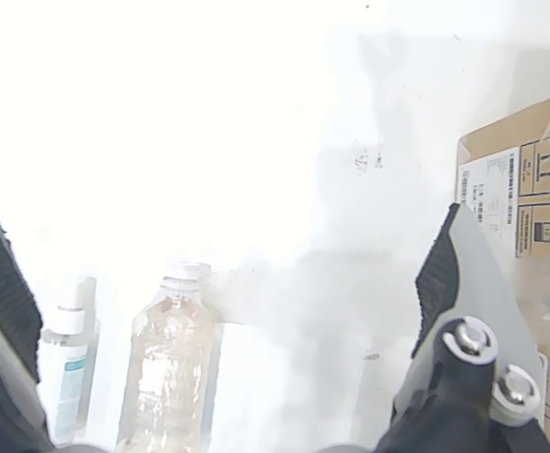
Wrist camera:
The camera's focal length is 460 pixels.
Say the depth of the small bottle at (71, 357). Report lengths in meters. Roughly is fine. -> 0.38 meters
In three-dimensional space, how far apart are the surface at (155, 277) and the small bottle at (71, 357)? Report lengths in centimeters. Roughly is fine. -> 10 centimeters
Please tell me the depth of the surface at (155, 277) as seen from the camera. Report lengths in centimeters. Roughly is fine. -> 40 centimeters
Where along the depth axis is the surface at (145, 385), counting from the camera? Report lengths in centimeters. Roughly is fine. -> 37 centimeters
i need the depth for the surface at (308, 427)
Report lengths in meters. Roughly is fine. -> 0.41 meters
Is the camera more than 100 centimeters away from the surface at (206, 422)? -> No
